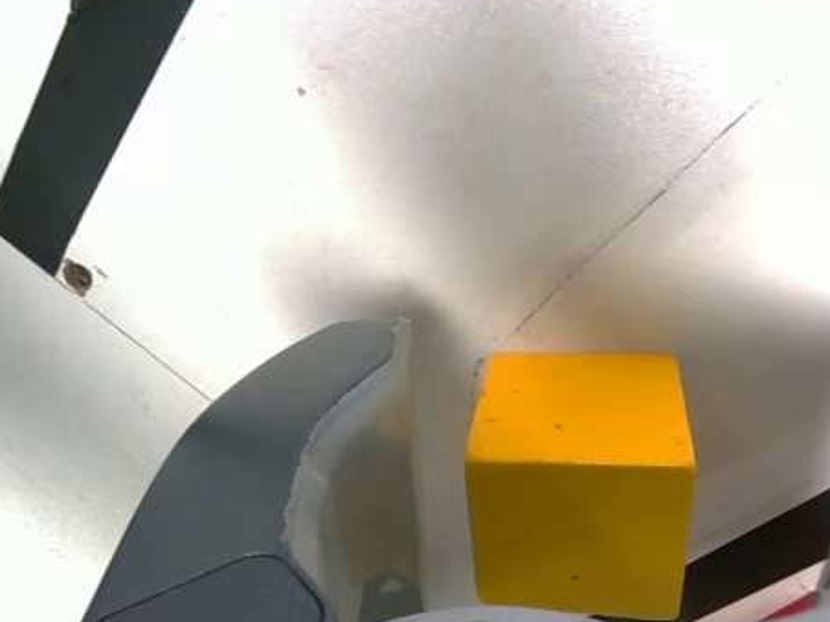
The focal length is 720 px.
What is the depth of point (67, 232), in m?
0.172
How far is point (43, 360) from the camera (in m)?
0.197
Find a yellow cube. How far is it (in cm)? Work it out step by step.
Position in the image: (579, 448)
Endpoints: (466, 484), (692, 487)
Size in the image = √((692 - 466)² + (487 - 484)²) = 226 px
True size ≈ 3.9 cm
Distance from the camera = focal length · true size / size in the image = 720 · 3.9 / 226 = 12.4 cm
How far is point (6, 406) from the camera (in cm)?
21.0
